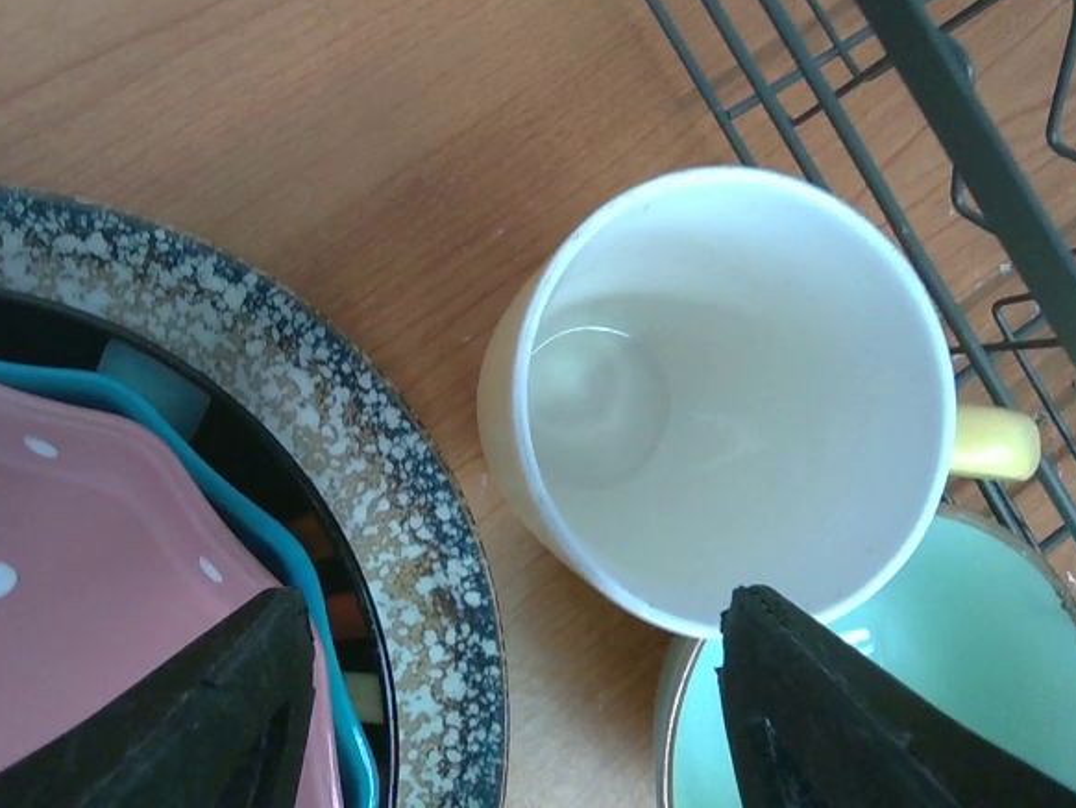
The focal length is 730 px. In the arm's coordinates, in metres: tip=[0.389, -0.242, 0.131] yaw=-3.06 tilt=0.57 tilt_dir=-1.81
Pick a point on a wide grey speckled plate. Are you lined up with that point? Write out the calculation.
Wide grey speckled plate: at (150, 280)
Spot straight below the gripper: (440, 537)
Offset right in the picture ≈ -0.076 m
Offset up in the picture ≈ 0.067 m
Picture right, in the arm's axes = (cos(yaw), sin(yaw)) = (cos(-3.06), sin(-3.06)) = (-0.997, -0.082)
Picture up, in the arm's axes = (-sin(yaw), cos(yaw)) = (0.082, -0.997)
Move = offset right * picture right + offset up * picture up = -0.076 * (-0.997, -0.082) + 0.067 * (0.082, -0.997) = (0.081, -0.061) m
Goal = tip + move = (0.389, -0.242) + (0.081, -0.061) = (0.470, -0.303) m
Distance to move = sqrt(0.081^2 + (-0.061)^2) = 0.101 m
Lined up (within 0.02 m)? 0.101 >= 0.02, so no
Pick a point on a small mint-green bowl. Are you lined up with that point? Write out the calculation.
Small mint-green bowl: at (977, 624)
Spot straight below the gripper: (440, 537)
Offset right in the picture ≈ 0.140 m
Offset up in the picture ≈ -0.023 m
Picture right, in the arm's axes = (cos(yaw), sin(yaw)) = (cos(-3.06), sin(-3.06)) = (-0.997, -0.082)
Picture up, in the arm's axes = (-sin(yaw), cos(yaw)) = (0.082, -0.997)
Move = offset right * picture right + offset up * picture up = 0.140 * (-0.997, -0.082) + (-0.023) * (0.082, -0.997) = (-0.141, 0.011) m
Goal = tip + move = (0.389, -0.242) + (-0.141, 0.011) = (0.248, -0.231) m
Distance to move = sqrt((-0.141)^2 + 0.011^2) = 0.141 m
Lined up (within 0.02 m)? 0.141 >= 0.02, so no
